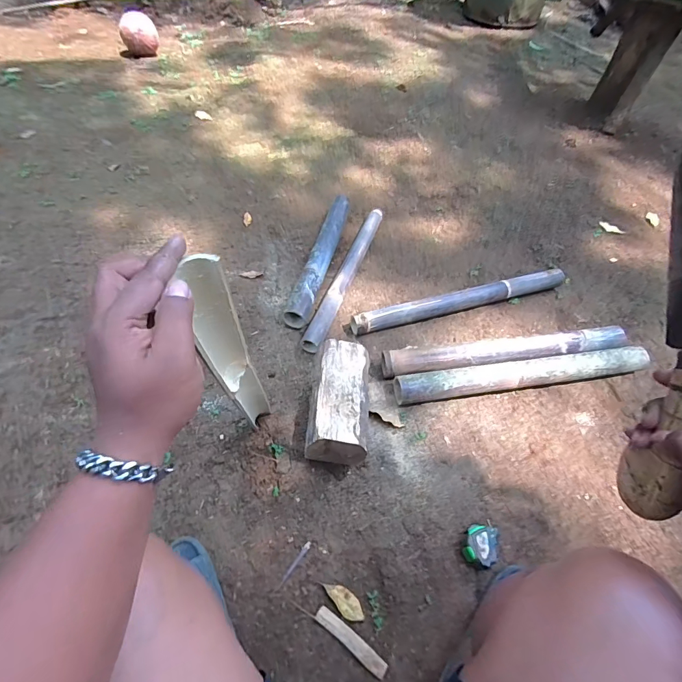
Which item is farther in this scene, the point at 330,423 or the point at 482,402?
the point at 482,402

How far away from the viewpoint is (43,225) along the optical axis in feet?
4.31

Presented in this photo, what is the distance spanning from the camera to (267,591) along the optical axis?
72.8 centimetres

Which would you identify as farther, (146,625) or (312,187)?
(312,187)

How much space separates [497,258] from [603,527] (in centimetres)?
88.3

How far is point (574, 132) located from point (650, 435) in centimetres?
216.1

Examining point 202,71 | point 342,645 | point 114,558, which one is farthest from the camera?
point 202,71

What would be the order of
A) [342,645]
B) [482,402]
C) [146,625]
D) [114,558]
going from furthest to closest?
[482,402]
[342,645]
[146,625]
[114,558]

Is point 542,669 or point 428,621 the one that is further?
point 428,621

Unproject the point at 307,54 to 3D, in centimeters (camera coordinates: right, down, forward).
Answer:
(-19.4, -166.7, 225.9)

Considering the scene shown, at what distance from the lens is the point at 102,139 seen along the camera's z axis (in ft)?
5.29

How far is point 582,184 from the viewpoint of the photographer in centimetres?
165.9

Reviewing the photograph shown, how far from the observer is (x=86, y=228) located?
51.62 inches

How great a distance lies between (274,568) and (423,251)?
105.3 cm

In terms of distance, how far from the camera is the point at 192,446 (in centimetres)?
88.2

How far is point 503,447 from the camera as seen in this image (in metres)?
0.96

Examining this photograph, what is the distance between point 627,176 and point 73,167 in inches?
90.08

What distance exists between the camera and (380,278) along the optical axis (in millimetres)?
1269

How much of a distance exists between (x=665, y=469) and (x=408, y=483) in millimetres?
582

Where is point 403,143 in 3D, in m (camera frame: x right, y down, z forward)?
(0.283, -0.891, 1.756)

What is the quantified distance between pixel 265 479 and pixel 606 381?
949mm

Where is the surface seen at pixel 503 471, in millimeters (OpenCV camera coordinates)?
(386, 309, 922)

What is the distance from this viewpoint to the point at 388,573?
2.504 feet
